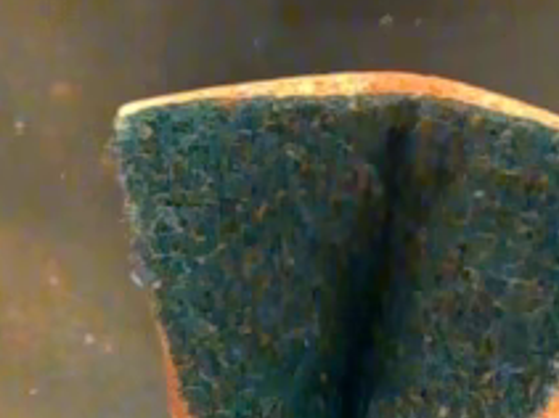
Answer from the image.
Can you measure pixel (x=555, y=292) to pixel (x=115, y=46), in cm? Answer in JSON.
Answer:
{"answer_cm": 11.7}
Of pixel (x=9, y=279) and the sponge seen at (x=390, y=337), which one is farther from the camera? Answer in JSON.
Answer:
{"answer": "pixel (x=9, y=279)"}
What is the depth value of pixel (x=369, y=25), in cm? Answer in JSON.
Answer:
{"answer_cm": 17.3}
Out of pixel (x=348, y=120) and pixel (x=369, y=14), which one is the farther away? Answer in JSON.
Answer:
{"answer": "pixel (x=369, y=14)"}
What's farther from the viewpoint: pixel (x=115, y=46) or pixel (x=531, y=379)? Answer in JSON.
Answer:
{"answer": "pixel (x=115, y=46)"}
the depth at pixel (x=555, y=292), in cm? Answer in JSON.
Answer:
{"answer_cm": 8.2}
